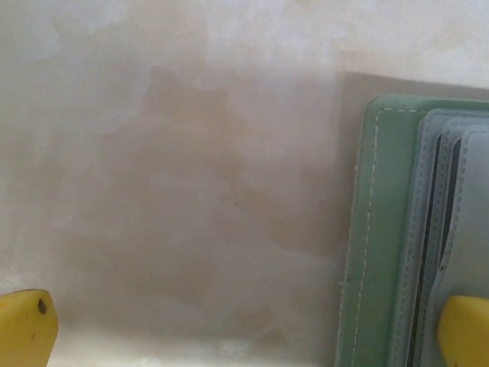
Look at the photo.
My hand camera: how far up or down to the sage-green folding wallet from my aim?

4.3 cm up.

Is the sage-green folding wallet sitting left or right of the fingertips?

Right.

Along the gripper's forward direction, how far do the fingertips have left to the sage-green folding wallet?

1.8 cm.

